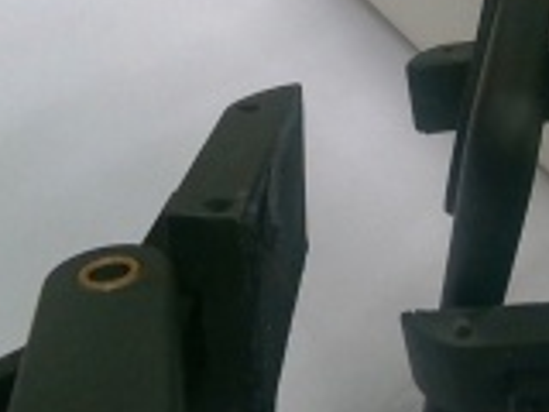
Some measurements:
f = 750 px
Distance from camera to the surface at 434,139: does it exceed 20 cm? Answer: Yes
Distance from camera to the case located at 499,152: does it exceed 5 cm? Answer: Yes
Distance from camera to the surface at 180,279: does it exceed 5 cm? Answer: Yes
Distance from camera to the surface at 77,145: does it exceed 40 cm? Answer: No
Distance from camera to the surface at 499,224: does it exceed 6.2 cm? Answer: Yes
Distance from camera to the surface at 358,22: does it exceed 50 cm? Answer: No
